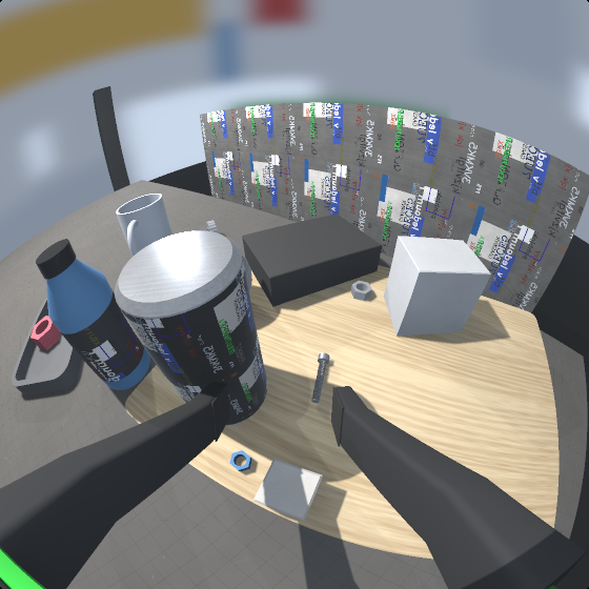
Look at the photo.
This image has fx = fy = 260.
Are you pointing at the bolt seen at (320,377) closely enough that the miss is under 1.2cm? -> No.
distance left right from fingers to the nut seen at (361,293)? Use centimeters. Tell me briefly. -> 7.6cm to the right, more or less.
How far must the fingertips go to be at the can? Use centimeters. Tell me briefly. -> Around 6.3cm, I'd say.
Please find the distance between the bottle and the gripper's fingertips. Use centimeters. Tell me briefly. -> My estimate: 13.9cm.
